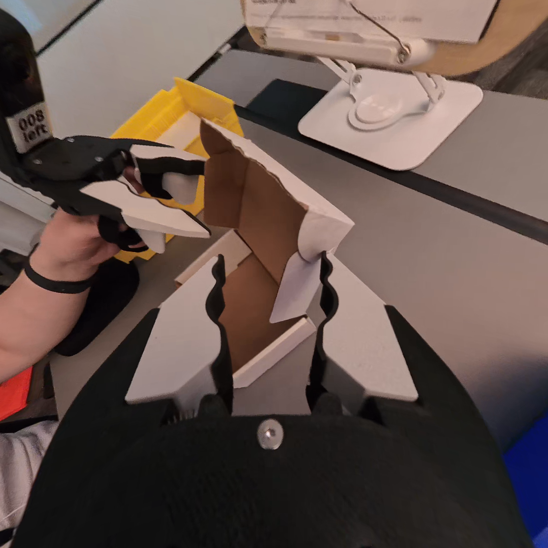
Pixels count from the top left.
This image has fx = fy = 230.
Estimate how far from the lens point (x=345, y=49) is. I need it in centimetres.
22.0
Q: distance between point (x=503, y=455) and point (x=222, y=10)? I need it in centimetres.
350.8
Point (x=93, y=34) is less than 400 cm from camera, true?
yes
